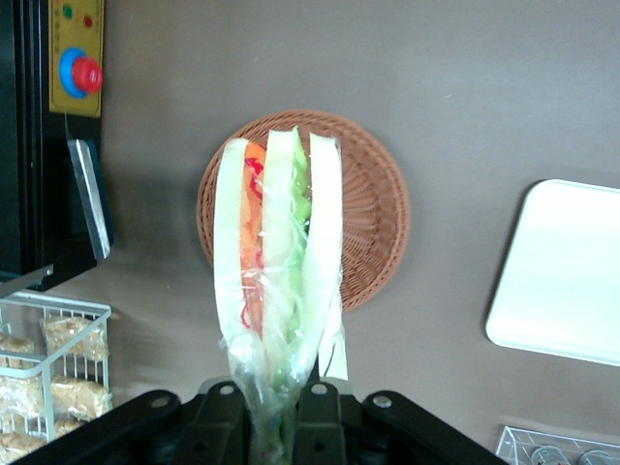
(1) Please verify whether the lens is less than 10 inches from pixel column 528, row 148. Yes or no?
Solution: No
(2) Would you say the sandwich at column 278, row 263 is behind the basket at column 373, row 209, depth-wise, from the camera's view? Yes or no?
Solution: No
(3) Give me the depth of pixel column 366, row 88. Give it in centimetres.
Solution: 51 centimetres
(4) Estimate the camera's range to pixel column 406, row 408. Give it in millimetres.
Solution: 104 millimetres
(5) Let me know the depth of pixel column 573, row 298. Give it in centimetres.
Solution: 57 centimetres
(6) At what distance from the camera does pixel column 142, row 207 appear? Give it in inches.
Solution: 23 inches
